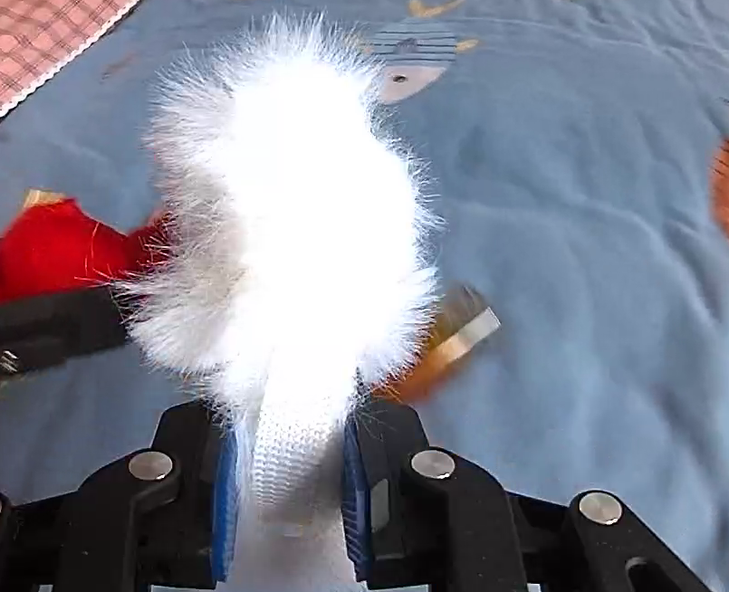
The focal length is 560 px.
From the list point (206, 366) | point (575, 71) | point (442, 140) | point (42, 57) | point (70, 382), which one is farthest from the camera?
point (42, 57)

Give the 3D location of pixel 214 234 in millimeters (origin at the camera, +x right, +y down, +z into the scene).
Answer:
(-26, -11, 95)

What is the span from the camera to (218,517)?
0.074m

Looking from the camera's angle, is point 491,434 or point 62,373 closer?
point 491,434

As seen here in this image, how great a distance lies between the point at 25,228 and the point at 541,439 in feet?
0.694

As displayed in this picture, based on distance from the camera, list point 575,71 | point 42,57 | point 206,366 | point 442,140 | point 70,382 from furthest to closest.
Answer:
point 42,57 > point 575,71 > point 442,140 > point 70,382 > point 206,366

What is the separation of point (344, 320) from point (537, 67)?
16.07 inches

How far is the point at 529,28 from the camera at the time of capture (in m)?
0.472

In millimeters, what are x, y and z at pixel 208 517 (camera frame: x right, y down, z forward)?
(-21, 32, 73)

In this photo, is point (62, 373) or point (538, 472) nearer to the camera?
point (538, 472)

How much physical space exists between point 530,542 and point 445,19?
53.3 cm

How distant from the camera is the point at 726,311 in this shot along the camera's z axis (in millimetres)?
250

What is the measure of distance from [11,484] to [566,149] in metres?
0.389

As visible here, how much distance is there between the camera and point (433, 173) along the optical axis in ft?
1.148

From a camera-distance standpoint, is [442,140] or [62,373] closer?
[62,373]

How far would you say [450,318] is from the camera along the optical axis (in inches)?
9.50

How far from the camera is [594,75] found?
1.338 ft

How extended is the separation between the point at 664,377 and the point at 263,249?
0.222m

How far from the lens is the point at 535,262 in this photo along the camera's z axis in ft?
0.950

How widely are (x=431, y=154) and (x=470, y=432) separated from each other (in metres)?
0.198

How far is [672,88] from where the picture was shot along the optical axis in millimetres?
386

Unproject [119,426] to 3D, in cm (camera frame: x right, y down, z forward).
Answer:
(-12.0, 6.9, 25.6)

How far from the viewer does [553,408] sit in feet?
0.776
